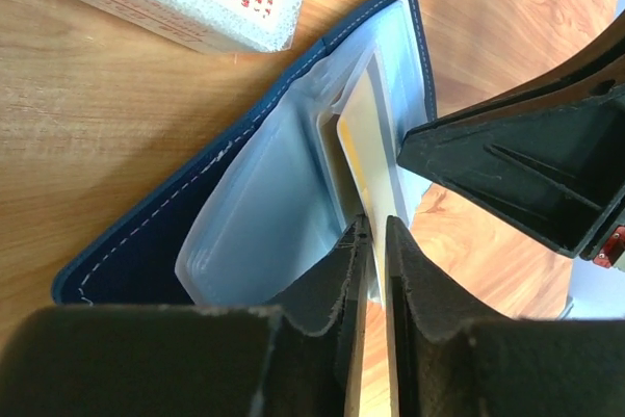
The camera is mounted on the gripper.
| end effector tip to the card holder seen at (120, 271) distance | 0.075 metres. |
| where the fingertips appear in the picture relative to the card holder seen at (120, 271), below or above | Above. |
